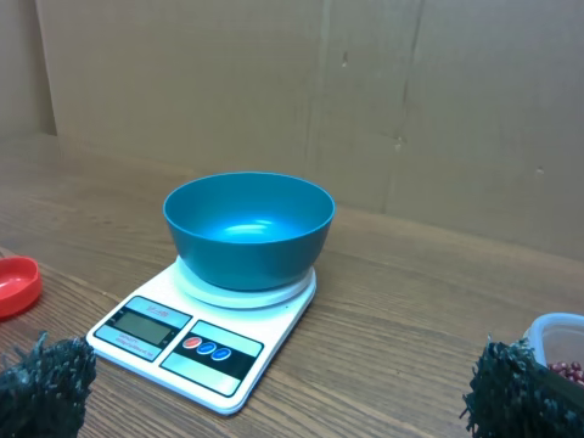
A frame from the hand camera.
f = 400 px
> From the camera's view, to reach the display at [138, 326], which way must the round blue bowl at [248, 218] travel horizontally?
left
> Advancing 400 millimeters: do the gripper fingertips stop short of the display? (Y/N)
N
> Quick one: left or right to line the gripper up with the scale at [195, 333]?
left
